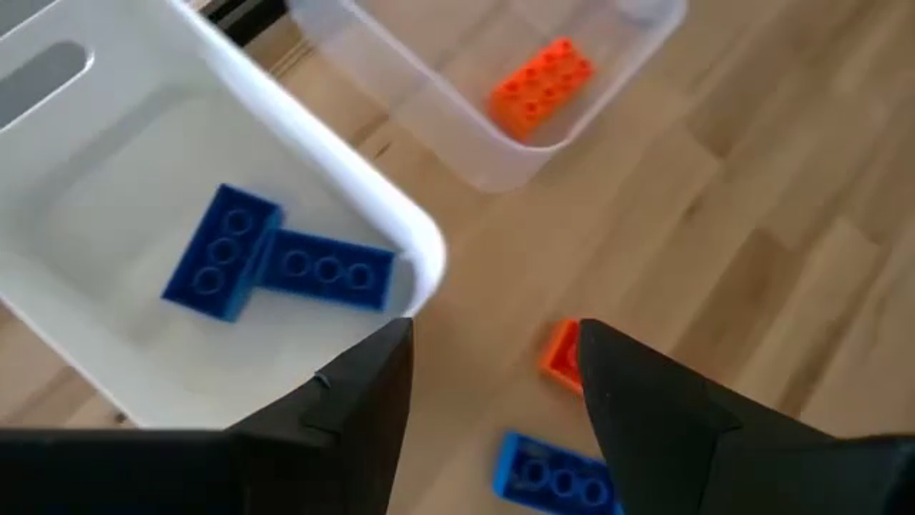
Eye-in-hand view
Q: Should the camera swing left or right to bring the white bin at (145, 115) toward the centre of the view?
A: left
Q: To keep a napkin apart from the blue block at (215, 279), which side of the photo, right or left, should it be placed on?
A: right
Q: Would cropping away the right half of this picture keep the white bin at (145, 115) in view?
A: yes
Q: If you stood where the camera is, facing the same way, which way, right or left, would you turn your head to look straight at the blue block at (215, 279)?
A: left
